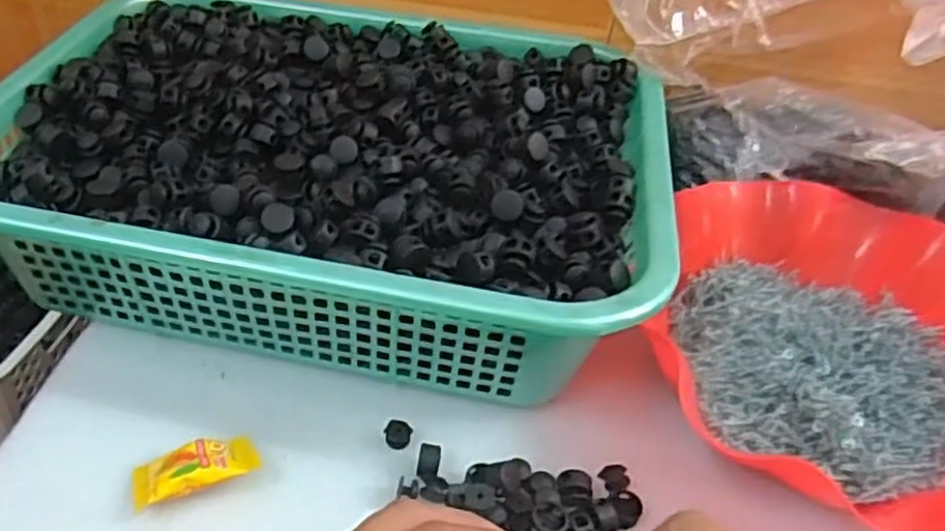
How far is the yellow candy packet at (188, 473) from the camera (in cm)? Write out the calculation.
Edges: (131, 490), (253, 444)
Actual span ≈ 6.3 cm
Span in the image = sqrt((253 - 131)^2 + (490 - 444)^2) = 130 px
Focal length ≈ 770 px
Distance from the camera = focal length * actual span / span in the image = 770 * 6.3 / 130 = 37.3 cm
